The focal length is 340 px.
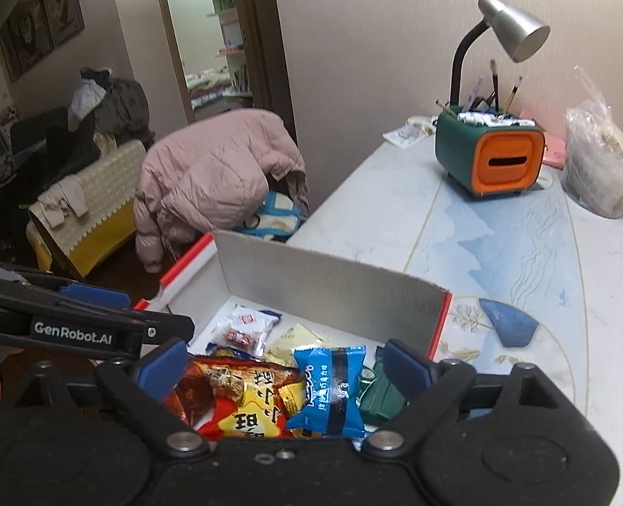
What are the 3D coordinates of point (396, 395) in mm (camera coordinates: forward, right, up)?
(314, 87, -141)

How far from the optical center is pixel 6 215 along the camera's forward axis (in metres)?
1.420

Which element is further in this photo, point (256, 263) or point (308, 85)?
point (308, 85)

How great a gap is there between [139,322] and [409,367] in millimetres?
120

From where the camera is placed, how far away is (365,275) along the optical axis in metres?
0.330

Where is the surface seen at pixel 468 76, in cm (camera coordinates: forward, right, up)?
(85.9, 48.7, 53.6)

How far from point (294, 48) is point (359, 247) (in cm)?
93.2

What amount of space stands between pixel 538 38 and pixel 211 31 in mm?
3167

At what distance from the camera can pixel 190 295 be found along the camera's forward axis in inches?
14.74

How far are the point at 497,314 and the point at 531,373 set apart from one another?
35.9cm

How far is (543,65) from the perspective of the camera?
0.707 metres

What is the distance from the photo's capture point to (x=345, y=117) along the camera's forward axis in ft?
3.823

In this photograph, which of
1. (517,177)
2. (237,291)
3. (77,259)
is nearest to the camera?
(237,291)

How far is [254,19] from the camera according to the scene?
2.159 meters

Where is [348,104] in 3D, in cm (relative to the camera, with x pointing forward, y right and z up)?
(112.5, 13.8, 52.6)

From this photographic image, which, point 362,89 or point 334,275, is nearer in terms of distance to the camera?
point 334,275

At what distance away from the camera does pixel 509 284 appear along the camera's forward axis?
42.6 cm

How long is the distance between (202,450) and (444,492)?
0.138ft

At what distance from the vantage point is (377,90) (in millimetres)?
1041

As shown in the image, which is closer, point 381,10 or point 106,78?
point 381,10

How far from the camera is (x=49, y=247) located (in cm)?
131.3

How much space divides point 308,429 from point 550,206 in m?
0.614

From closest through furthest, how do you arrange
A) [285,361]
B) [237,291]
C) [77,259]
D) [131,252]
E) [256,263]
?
[285,361], [256,263], [237,291], [77,259], [131,252]
